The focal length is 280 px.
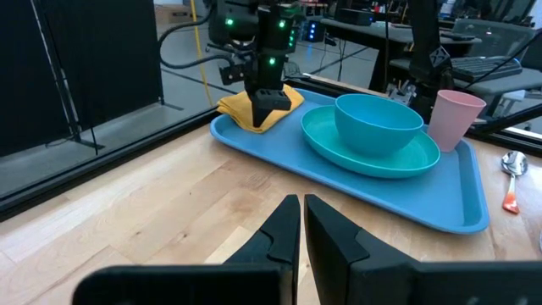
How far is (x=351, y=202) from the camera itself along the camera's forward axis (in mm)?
384

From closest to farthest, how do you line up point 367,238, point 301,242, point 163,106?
point 367,238 → point 301,242 → point 163,106

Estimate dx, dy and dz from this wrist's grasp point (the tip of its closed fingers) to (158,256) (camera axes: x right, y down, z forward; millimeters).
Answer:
(-127, 84, 168)

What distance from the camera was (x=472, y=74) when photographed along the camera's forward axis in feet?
2.657

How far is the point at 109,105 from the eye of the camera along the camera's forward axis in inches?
82.63

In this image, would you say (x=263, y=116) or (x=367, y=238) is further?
(x=263, y=116)

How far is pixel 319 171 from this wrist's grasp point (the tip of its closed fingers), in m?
0.333

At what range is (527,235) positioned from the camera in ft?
1.200

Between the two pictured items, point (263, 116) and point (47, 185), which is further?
point (263, 116)

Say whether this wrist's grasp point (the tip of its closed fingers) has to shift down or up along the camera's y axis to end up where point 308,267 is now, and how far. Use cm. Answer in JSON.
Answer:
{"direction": "down", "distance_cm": 9.8}

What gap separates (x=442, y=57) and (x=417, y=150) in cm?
24.6

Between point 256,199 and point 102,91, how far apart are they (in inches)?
84.10

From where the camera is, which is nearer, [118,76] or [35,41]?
[35,41]

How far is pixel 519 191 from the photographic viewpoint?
460mm

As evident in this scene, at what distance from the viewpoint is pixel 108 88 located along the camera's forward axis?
205.6cm

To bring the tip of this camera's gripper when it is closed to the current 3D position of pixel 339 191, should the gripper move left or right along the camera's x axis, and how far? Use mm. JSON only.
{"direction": "right", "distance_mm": 86}

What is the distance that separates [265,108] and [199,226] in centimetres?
20.4

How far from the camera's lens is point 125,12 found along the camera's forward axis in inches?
78.90

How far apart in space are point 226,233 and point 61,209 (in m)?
0.194

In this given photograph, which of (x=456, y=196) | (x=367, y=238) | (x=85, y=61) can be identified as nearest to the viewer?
(x=367, y=238)

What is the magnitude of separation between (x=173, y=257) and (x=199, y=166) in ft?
0.536

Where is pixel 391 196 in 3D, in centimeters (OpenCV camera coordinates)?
(17.4, 6.0, 40.2)

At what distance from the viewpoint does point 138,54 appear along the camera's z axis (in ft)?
7.246

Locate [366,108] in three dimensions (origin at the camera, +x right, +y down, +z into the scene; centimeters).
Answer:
(18.0, -9.0, 52.8)

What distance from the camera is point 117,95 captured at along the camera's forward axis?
2137mm

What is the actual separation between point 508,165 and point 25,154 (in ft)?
7.496

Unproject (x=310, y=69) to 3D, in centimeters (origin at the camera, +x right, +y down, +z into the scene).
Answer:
(49.9, -114.6, 367.8)
